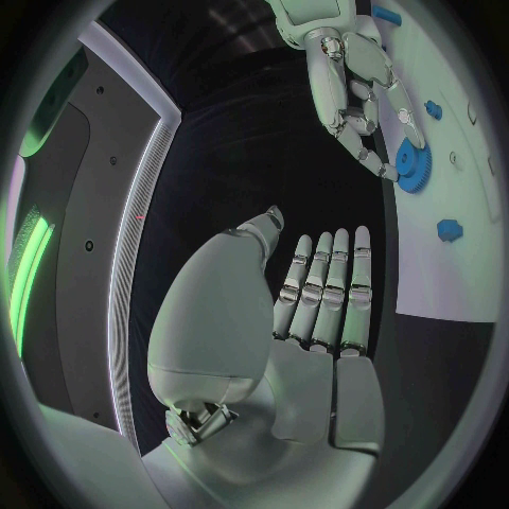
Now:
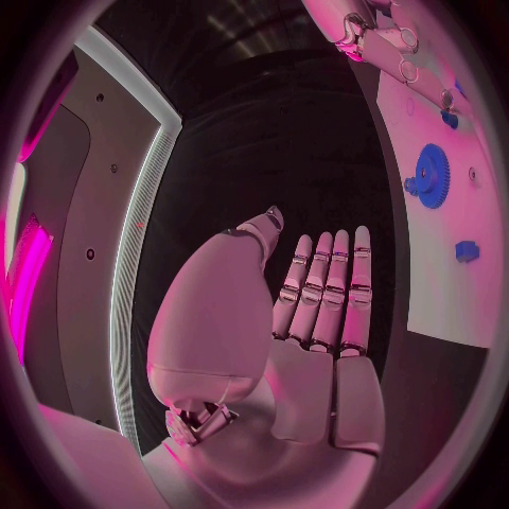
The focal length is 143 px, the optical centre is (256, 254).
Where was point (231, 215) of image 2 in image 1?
[230, 209]
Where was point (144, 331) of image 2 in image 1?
[143, 324]
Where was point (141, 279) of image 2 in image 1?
[139, 271]
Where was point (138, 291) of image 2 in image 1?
[136, 283]
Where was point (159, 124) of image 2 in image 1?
[159, 117]
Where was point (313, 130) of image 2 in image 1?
[312, 127]
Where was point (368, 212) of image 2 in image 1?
[364, 208]
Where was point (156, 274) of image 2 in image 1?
[154, 266]
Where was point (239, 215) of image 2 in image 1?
[237, 209]
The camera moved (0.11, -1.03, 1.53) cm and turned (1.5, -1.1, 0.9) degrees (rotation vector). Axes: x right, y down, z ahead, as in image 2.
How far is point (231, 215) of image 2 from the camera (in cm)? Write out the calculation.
Same point in image 1: (230, 209)
Lens distortion: too large to triangulate
Depth by eye ≈ 73.0 cm
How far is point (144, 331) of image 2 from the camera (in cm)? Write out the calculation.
Same point in image 1: (143, 324)
Lens distortion: too large to triangulate
Depth by eye ≈ 86.1 cm
